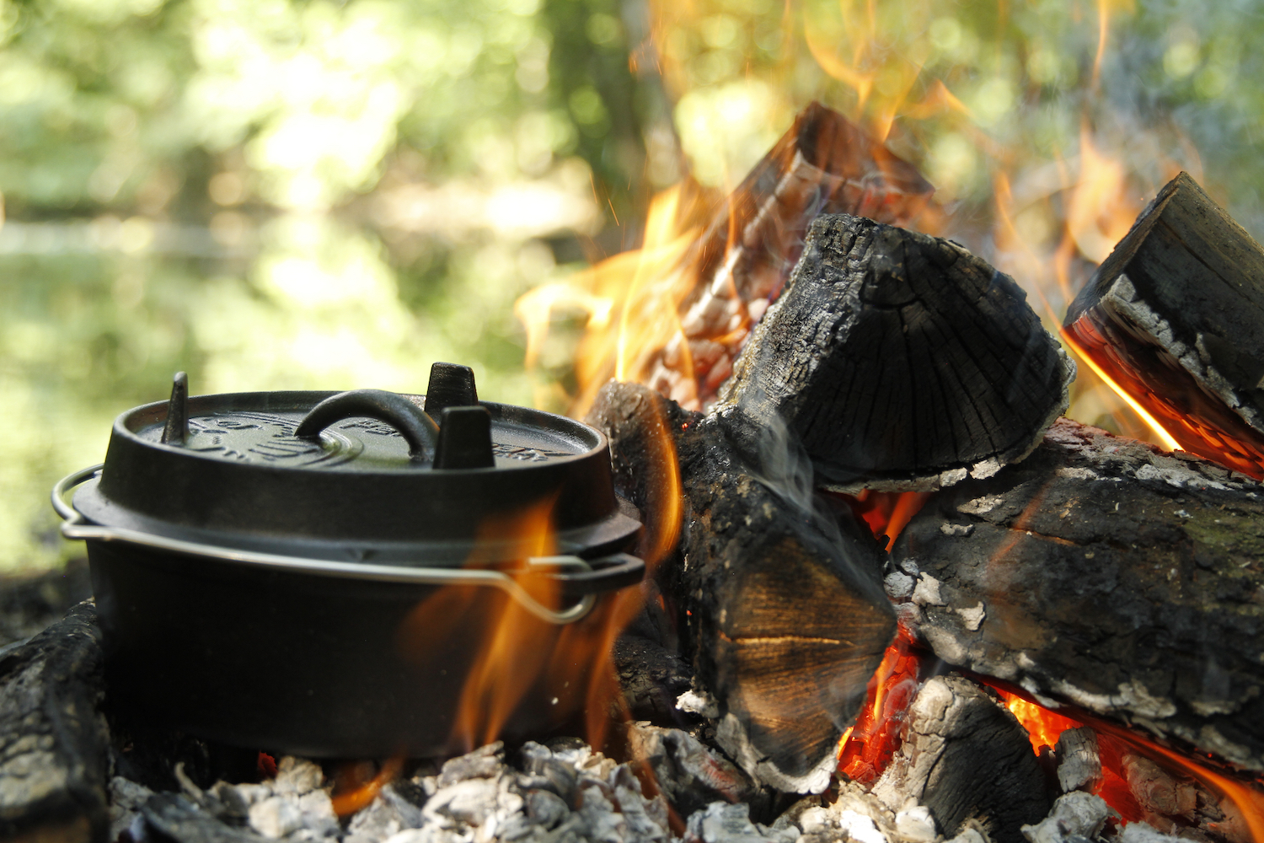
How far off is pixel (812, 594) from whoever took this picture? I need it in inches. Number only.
20.2
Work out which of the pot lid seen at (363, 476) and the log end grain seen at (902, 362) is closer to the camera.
pot lid
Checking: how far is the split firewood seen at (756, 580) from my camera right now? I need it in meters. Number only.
0.512
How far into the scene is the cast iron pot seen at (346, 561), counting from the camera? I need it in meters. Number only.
0.439
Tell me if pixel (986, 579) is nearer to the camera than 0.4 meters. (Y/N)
N
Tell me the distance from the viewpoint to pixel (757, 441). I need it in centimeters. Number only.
58.5
